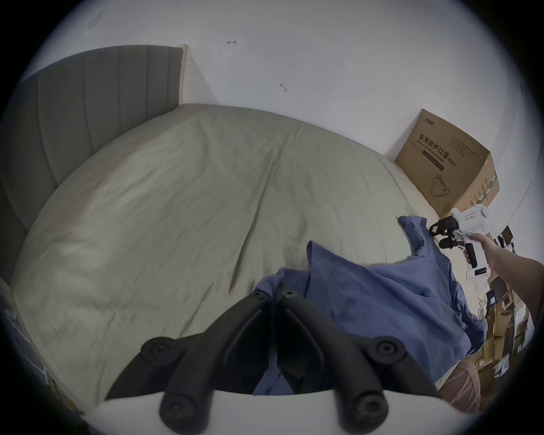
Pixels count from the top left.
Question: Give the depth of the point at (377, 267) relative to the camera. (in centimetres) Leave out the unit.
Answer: 22.3

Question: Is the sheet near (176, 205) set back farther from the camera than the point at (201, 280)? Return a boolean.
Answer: true

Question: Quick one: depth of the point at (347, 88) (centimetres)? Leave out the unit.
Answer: 64.9

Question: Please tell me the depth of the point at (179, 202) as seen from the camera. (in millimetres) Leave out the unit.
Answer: 222

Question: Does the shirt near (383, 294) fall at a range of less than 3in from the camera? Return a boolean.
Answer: false

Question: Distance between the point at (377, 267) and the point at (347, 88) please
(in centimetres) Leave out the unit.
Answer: 95.5

